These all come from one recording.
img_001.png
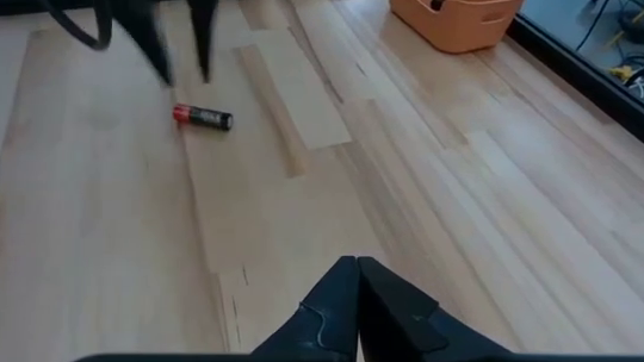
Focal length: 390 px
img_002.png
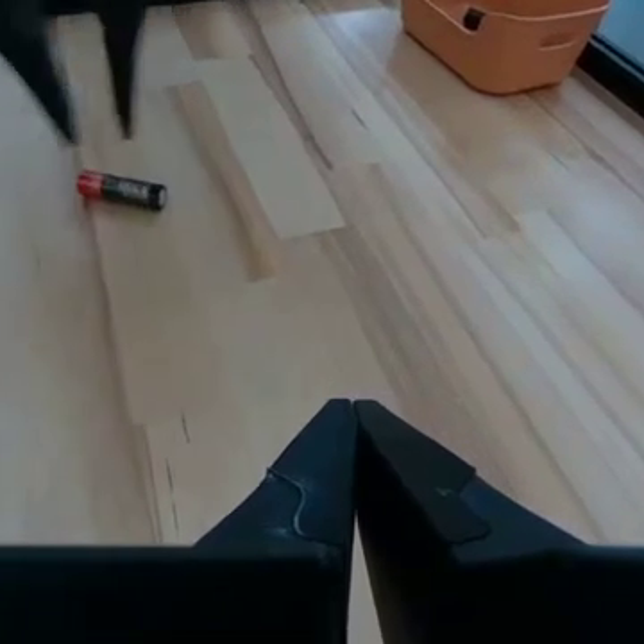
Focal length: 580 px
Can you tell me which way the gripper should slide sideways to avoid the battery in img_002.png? right
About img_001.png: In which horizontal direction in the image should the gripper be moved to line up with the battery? left
